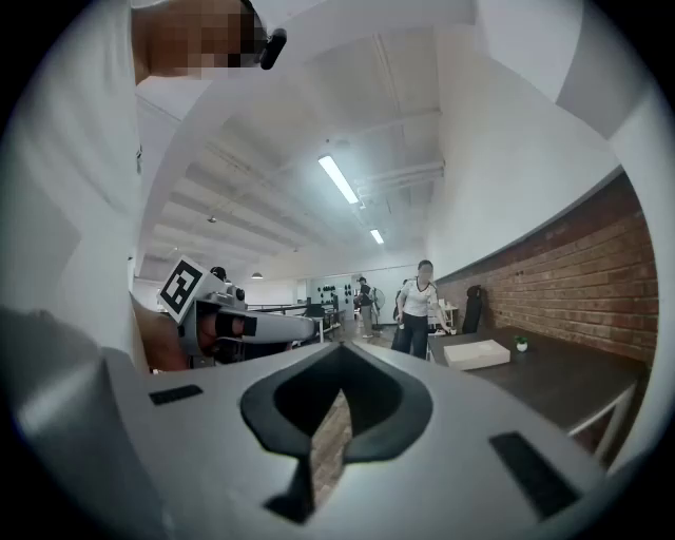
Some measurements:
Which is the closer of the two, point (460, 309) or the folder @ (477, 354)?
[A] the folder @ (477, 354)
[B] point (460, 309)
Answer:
A
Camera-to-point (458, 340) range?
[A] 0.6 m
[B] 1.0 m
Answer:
B
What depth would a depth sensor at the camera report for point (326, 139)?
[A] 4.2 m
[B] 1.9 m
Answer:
B
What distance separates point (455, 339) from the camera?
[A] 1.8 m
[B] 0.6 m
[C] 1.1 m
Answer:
C
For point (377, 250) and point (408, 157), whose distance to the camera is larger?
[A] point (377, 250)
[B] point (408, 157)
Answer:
A
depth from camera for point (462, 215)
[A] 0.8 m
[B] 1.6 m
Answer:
B
